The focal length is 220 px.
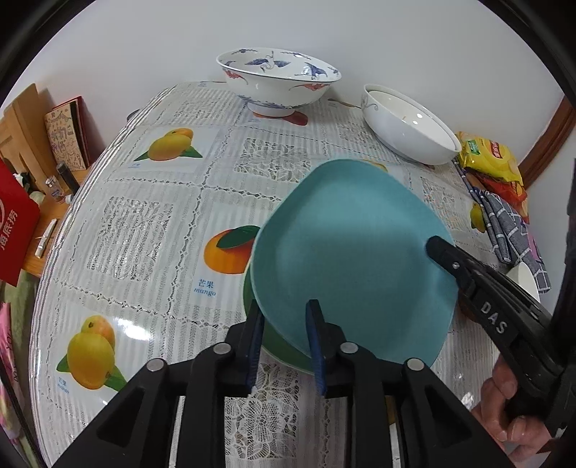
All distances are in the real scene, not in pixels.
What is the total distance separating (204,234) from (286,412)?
153mm

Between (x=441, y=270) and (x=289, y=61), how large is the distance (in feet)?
1.27

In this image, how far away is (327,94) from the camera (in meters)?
0.35

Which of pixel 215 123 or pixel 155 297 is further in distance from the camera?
pixel 215 123

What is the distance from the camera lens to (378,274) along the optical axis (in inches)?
5.64

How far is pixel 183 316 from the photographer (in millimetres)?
145

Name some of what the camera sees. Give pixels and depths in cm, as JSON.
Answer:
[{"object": "green plate", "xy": [284, 347], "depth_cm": 11.2}]

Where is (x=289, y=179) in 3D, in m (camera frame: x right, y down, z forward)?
(0.006, -0.073, 0.220)

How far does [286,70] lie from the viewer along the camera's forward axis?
0.29 meters

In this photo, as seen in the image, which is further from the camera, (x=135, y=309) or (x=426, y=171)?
(x=426, y=171)

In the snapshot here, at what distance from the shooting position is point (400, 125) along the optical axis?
0.759ft

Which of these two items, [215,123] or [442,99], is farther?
[442,99]

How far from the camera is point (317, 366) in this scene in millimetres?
74

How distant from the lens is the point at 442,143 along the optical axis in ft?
0.96

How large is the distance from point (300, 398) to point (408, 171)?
307 millimetres

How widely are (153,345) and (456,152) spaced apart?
0.43 m

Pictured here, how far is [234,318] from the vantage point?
152 mm

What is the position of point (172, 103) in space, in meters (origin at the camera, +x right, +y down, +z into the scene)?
(-0.183, -0.242, 0.269)
